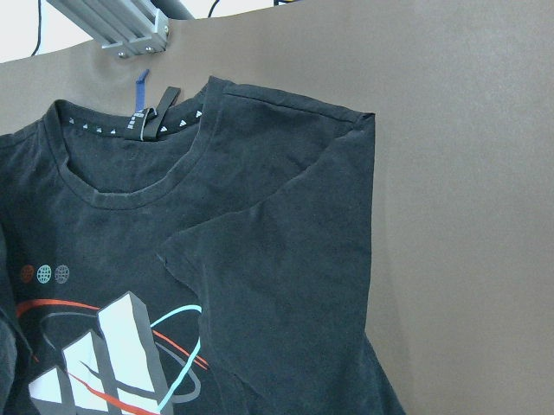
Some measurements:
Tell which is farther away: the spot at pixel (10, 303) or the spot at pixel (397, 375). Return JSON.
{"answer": "spot at pixel (10, 303)"}
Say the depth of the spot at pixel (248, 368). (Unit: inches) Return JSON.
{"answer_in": 11.3}
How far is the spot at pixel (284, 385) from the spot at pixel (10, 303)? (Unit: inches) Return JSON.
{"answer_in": 11.5}
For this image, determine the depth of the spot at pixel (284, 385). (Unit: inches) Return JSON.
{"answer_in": 11.1}
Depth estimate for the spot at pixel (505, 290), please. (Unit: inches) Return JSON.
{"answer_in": 10.5}
